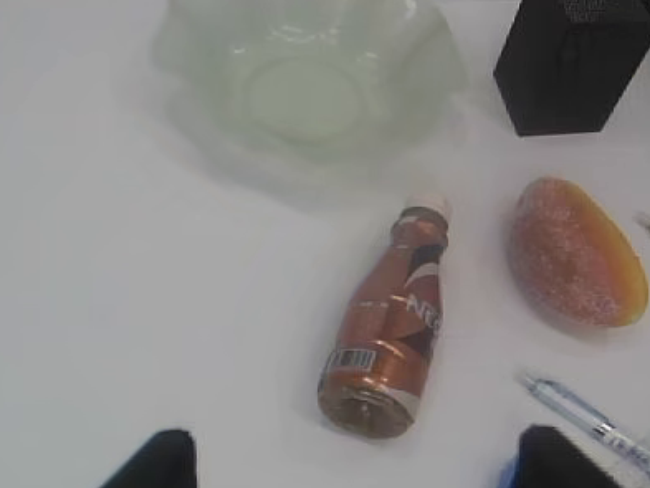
At what distance from the camera does the spot at pixel x=458, y=197 appear? Roughly is fine.
=> About 58 cm
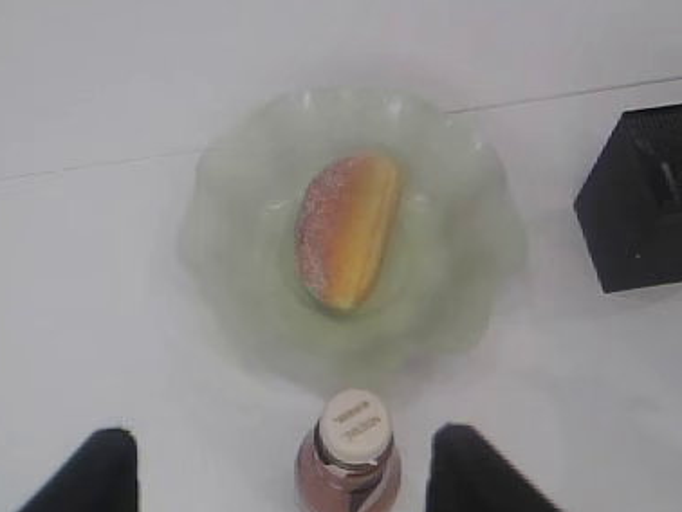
At what distance from the camera does the spot at pixel x=228, y=54 appear? Roughly is fine.
=> About 70 cm
